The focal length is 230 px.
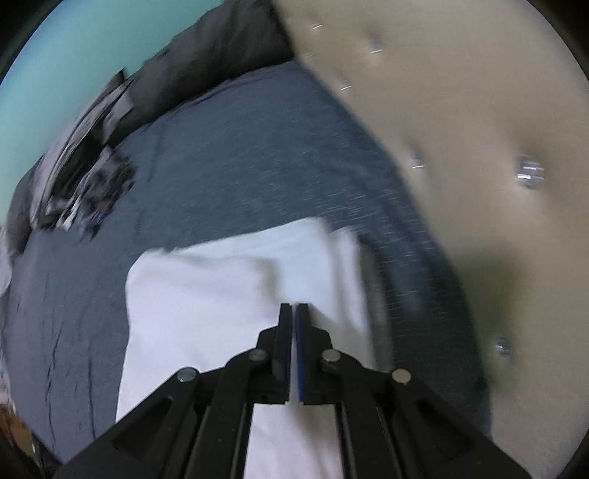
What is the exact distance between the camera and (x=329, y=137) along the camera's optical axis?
0.951 feet

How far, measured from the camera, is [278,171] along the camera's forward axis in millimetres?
292

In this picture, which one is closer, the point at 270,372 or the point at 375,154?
the point at 270,372

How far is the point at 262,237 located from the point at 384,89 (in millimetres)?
203

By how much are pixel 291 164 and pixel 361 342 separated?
0.251 m

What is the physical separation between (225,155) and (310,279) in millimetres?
311

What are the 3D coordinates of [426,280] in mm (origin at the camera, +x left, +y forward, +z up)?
(-121, 178, -26)

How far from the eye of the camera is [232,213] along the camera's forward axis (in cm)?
28.7

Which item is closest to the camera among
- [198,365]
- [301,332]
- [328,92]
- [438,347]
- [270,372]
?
[270,372]

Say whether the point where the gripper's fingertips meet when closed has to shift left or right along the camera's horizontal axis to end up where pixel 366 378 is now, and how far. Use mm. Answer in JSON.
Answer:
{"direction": "right", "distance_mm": 22}

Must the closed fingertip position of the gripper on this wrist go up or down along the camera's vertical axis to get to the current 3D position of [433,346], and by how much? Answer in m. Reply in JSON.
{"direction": "down", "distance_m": 0.046}

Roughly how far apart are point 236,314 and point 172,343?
6.5 cm

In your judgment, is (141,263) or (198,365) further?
(141,263)

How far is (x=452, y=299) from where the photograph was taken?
0.532ft

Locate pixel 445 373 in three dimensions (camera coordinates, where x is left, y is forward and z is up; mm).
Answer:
(-132, 140, -106)

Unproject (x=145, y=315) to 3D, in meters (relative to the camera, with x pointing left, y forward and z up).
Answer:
(0.131, 0.161, -0.056)

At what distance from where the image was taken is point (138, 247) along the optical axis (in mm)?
322

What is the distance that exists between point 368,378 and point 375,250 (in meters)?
0.155

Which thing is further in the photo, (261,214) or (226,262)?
(261,214)

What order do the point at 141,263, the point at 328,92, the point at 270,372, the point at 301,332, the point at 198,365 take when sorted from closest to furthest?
1. the point at 270,372
2. the point at 301,332
3. the point at 198,365
4. the point at 141,263
5. the point at 328,92

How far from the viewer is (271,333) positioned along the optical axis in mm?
91

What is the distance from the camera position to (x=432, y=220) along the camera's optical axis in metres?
0.195

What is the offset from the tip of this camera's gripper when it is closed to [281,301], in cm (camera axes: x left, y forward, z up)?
(0.8, -0.9, 0.9)

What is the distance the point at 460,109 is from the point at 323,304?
0.159 meters

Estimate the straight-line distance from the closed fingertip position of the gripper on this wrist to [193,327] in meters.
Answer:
0.070

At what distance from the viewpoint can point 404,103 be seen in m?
0.161

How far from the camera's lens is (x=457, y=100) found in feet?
0.315
